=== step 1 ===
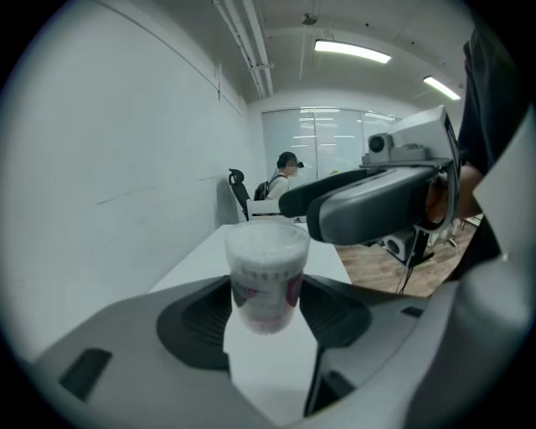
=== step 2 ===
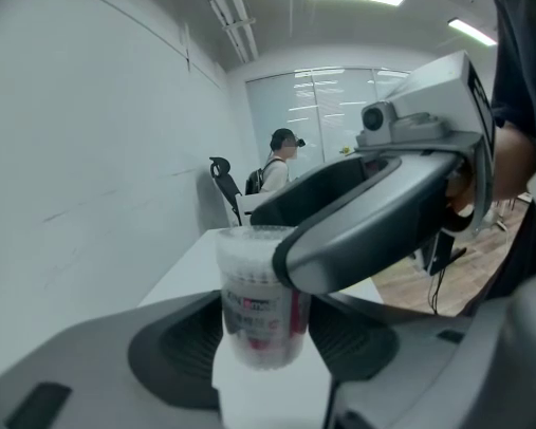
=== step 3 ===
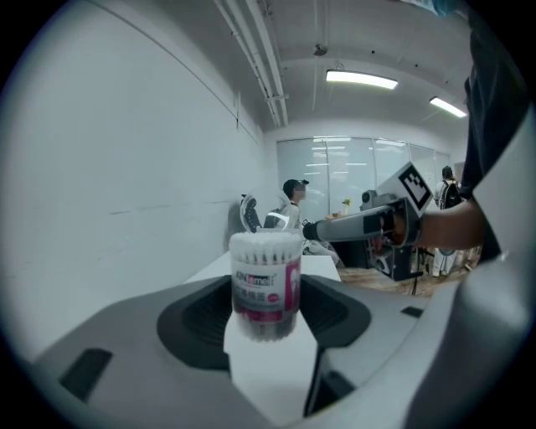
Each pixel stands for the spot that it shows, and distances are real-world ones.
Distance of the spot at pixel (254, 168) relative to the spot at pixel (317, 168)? 141 cm
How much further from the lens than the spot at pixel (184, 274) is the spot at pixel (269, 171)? 200 cm
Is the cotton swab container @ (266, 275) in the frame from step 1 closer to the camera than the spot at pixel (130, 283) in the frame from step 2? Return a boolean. True
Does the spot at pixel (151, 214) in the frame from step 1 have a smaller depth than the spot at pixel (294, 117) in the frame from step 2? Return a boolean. True
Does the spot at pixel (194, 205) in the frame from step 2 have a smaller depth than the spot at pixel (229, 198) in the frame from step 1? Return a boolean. True
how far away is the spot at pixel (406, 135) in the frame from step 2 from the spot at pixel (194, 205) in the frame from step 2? 122 cm
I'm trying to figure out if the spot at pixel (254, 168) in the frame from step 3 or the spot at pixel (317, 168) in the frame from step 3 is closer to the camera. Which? The spot at pixel (254, 168) in the frame from step 3
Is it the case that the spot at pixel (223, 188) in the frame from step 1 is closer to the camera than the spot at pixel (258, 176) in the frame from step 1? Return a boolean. True
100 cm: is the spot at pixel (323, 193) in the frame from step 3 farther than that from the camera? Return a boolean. True
